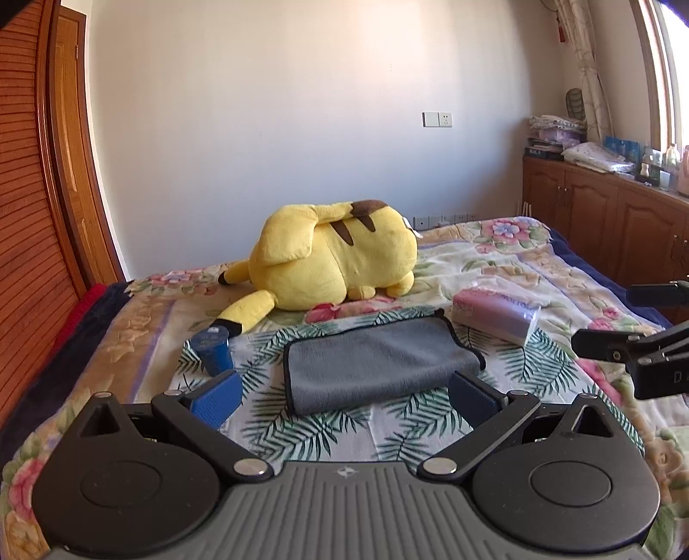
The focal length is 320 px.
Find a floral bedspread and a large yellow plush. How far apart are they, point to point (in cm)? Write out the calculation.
Floral bedspread: at (142, 356), depth: about 55.0 cm
Large yellow plush: at (312, 255), depth: about 66.4 cm
Difference in the image plane: about 40.3 cm
Depth difference = 66.4 - 55.0 = 11.4 cm
Distance = sqrt(difference in the image plane^2 + depth difference^2) = sqrt(40.3^2 + 11.4^2) = 41.9 cm
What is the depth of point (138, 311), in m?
0.684
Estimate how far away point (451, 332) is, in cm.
54.3
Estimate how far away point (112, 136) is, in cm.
123.9
